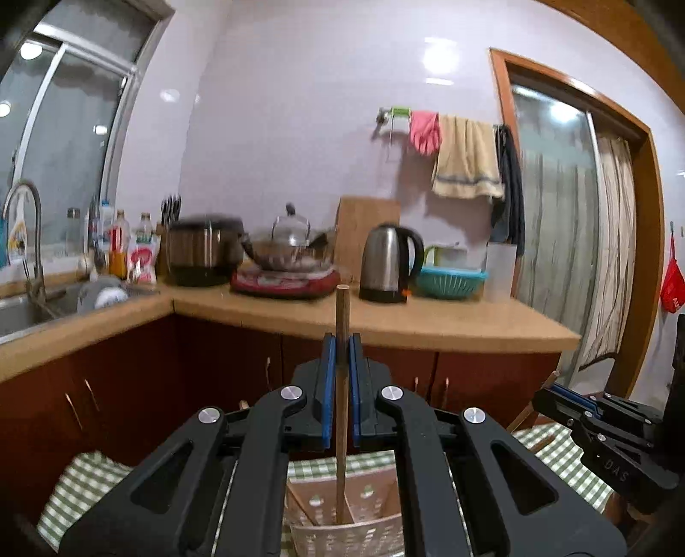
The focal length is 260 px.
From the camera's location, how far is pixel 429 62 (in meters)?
0.93

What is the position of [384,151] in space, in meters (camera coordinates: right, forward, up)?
(0.178, 1.033, 0.534)

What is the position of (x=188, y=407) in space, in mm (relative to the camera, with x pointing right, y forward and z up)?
(-510, 686, -430)

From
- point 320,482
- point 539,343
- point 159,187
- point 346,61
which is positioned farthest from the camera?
point 159,187

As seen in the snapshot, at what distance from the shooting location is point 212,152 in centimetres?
116.6

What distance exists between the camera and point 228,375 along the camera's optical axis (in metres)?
0.65

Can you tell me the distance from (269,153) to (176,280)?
2.379 feet

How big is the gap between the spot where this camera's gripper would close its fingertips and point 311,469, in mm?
370

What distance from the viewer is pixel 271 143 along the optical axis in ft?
3.64

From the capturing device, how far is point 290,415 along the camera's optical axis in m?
0.07

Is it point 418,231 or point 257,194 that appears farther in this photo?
point 257,194

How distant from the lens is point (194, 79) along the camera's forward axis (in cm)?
107.7

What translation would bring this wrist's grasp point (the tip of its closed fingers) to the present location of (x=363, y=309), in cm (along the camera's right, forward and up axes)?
(5.4, 55.1, -5.0)

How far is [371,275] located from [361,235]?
334mm

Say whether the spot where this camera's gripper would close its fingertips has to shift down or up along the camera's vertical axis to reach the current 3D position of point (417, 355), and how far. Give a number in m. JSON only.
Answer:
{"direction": "down", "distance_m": 0.139}

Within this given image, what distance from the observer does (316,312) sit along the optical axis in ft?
2.07

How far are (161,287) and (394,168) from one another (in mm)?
1010

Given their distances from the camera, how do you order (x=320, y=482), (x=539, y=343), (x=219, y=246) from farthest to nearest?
(x=219, y=246) → (x=539, y=343) → (x=320, y=482)

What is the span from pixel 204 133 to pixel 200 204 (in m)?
0.42

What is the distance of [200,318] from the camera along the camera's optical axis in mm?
634

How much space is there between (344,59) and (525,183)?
1180 mm

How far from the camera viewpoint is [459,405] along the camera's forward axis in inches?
21.73

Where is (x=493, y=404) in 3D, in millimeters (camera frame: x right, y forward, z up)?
(385, 538, -325)

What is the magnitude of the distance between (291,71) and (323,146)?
0.51 meters

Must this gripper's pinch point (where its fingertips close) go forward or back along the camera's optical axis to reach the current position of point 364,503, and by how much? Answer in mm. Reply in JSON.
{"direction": "forward", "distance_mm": 92}

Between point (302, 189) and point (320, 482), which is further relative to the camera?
point (302, 189)

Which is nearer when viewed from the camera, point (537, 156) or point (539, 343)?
point (539, 343)
